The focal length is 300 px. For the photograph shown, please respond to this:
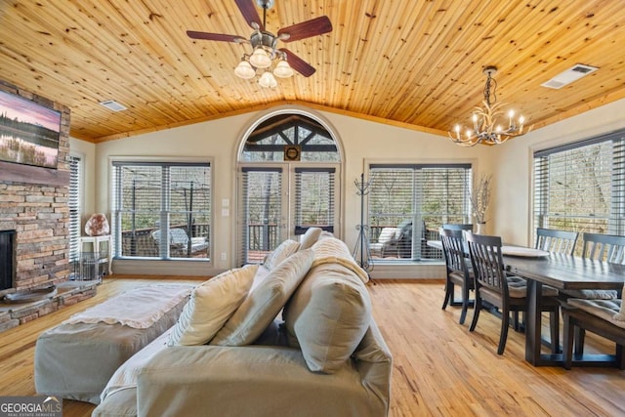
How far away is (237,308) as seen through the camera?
1.51 meters

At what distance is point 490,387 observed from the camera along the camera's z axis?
2.11 m

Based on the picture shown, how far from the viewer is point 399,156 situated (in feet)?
17.3

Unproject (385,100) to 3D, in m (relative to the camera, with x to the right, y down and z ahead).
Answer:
(1.07, -1.60, 4.46)

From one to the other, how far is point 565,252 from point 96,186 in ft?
23.0

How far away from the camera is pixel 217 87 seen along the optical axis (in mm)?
4242

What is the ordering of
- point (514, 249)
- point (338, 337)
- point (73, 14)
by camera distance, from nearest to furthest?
point (338, 337) → point (73, 14) → point (514, 249)

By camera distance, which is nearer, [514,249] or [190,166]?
[514,249]

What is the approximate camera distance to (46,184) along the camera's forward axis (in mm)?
3777

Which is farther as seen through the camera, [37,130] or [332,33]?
[37,130]

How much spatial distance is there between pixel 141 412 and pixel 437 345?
95.3 inches

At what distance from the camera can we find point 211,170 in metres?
5.33

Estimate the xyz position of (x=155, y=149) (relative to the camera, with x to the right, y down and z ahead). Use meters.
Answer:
(-2.77, -1.04, 5.34)

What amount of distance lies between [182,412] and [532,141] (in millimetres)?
5182

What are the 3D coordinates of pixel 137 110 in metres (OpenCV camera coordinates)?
(-2.64, -1.47, 4.54)

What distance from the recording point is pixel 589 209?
11.9ft

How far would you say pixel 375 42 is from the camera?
3006 millimetres

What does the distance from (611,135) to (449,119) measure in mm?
1923

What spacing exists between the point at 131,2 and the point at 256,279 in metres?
2.59

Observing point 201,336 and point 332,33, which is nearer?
point 201,336

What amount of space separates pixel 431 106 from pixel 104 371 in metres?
4.62

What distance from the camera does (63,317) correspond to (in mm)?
3279

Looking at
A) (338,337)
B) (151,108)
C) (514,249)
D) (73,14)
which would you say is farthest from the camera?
(151,108)
